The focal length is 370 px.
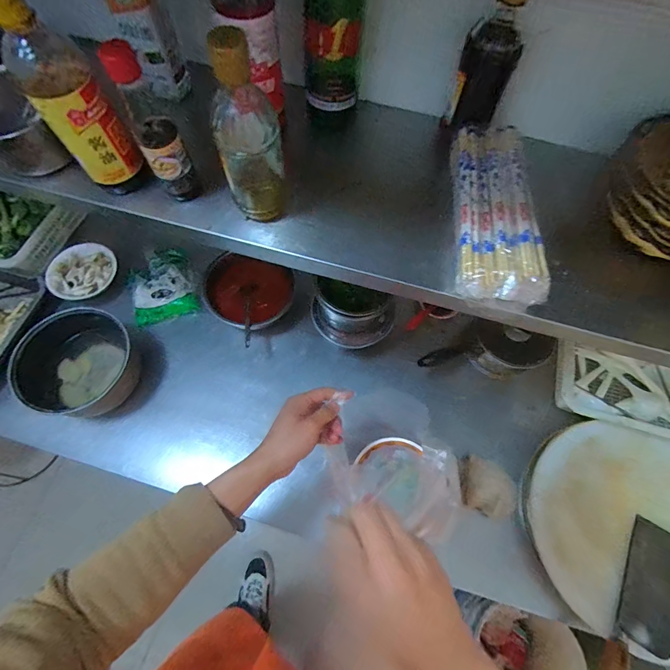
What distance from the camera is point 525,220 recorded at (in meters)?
0.42

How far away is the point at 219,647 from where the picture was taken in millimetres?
678

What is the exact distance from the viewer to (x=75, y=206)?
0.83m

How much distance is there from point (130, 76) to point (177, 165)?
89 millimetres

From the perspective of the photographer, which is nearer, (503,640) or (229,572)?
(503,640)

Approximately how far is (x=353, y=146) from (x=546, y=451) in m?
0.64

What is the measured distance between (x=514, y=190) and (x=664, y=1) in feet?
0.94

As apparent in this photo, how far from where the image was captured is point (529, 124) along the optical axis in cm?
52.1

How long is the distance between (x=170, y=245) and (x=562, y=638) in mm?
1414

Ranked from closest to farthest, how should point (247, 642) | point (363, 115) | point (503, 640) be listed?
point (363, 115)
point (247, 642)
point (503, 640)

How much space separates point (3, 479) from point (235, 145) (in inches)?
62.41

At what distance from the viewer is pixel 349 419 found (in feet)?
2.51

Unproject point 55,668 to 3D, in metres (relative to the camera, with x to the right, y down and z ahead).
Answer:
(-0.214, 0.256, 0.286)

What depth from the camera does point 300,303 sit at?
81.4 centimetres

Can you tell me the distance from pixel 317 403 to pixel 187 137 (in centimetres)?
45.7

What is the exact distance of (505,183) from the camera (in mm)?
439

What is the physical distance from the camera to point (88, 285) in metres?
0.81

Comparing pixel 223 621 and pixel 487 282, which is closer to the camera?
pixel 487 282

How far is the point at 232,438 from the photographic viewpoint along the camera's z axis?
765 mm

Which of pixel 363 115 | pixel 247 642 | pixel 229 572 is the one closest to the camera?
pixel 363 115

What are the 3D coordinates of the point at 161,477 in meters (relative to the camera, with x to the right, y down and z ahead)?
(-0.341, 0.279, 0.731)

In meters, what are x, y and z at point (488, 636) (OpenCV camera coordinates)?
(0.437, 0.859, 1.058)

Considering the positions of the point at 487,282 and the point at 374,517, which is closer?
the point at 374,517
